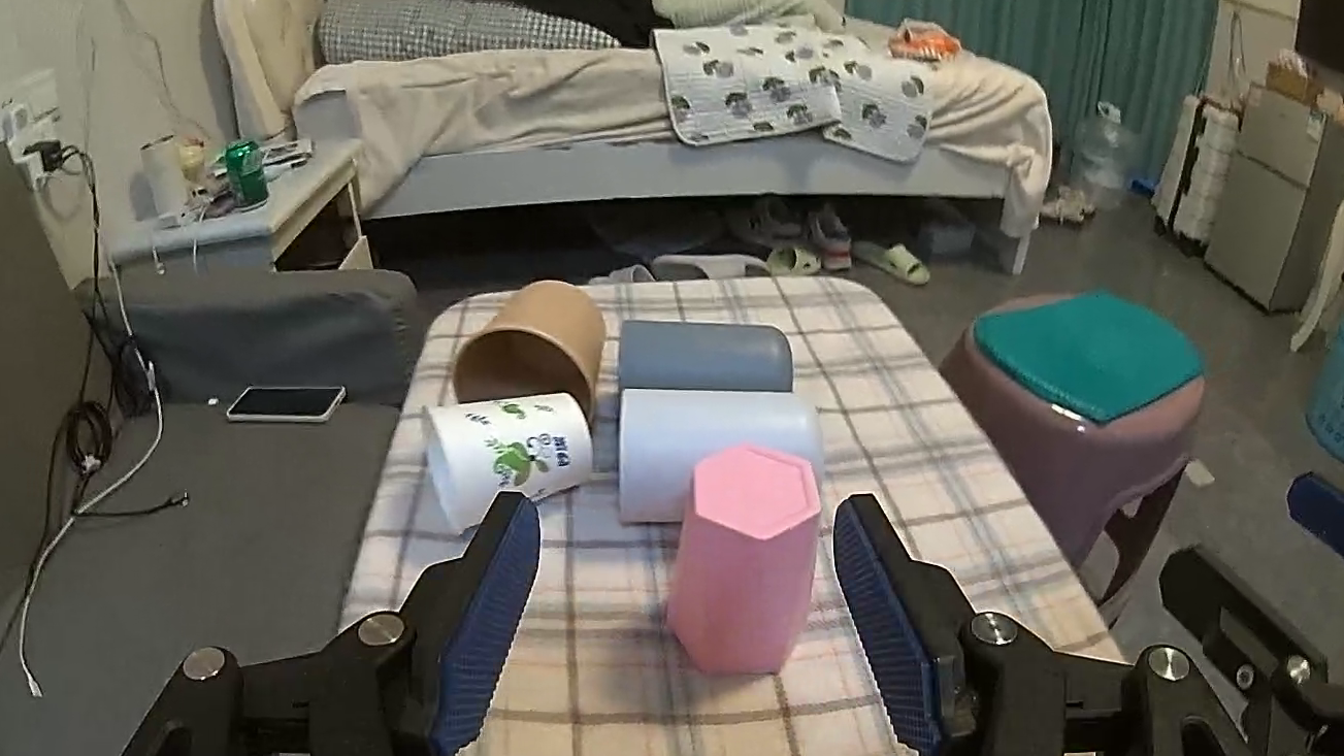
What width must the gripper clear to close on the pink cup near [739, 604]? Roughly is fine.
I'd put it at 0.05m.
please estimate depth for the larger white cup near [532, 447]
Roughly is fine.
Looks like 0.32m.
